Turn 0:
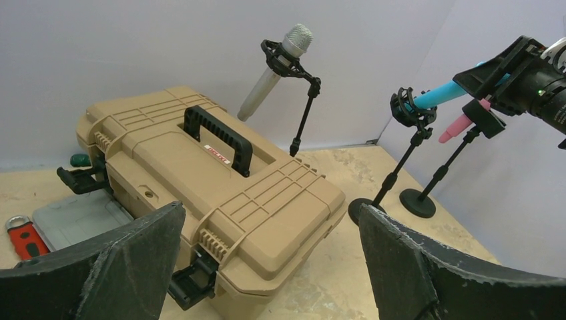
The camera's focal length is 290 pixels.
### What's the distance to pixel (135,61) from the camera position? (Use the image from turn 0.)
Roughly 0.578 m.

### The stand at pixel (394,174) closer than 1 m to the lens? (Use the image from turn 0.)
yep

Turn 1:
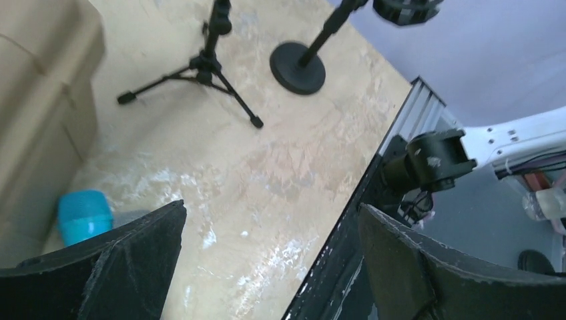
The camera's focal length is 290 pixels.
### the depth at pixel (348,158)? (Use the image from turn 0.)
0.967 m, roughly.

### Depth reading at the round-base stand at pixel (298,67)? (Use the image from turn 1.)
About 0.516 m.

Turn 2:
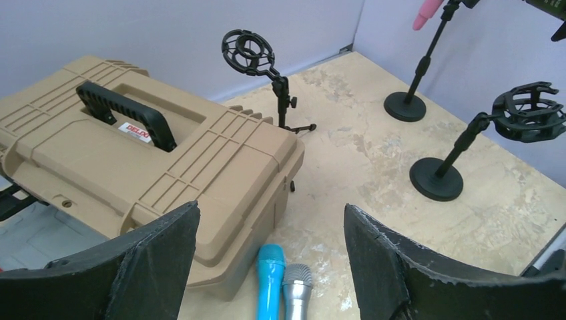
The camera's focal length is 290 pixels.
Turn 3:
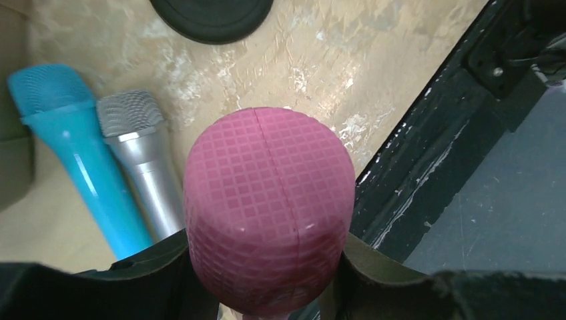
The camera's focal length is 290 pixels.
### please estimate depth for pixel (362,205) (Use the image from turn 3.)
Depth: 0.316 m.

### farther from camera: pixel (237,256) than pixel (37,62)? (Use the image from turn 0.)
nope

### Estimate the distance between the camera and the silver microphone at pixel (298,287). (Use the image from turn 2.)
0.431 m.

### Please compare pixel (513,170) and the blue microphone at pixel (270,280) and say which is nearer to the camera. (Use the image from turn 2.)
That would be the blue microphone at pixel (270,280).

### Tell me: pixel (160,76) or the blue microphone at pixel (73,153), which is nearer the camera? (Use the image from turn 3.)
It looks like the blue microphone at pixel (73,153) is nearer.

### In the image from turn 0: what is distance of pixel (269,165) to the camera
Depth: 0.474 m.

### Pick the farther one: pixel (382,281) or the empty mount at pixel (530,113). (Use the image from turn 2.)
My answer is the empty mount at pixel (530,113).

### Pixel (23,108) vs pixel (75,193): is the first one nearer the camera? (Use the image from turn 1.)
yep

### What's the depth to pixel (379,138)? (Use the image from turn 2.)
I'd estimate 0.698 m.

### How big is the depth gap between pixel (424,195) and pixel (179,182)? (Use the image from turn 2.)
Estimated 0.262 m.

